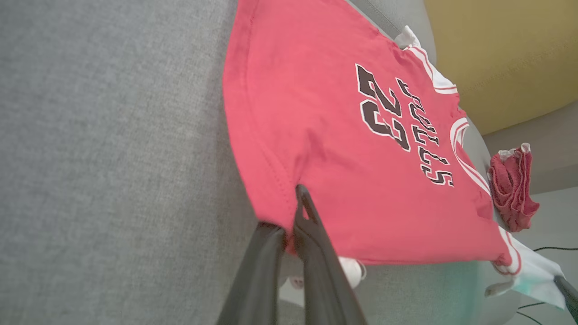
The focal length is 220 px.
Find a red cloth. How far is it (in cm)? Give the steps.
Location: (510, 164)
Edge pixels: (508, 151), (521, 230)
Size in the image = √((521 - 508)² + (230 - 151)²) = 80 px
True size ≈ 15.9 cm
Distance from the camera = focal length · true size / size in the image = 220 · 15.9 / 80 = 43.7 cm
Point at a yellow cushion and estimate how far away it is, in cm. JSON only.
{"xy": [506, 41], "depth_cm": 56.5}
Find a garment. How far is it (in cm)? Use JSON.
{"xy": [348, 123], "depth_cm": 19.8}
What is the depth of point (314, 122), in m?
0.169
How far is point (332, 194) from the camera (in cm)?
15.7
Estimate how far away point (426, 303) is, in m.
0.231
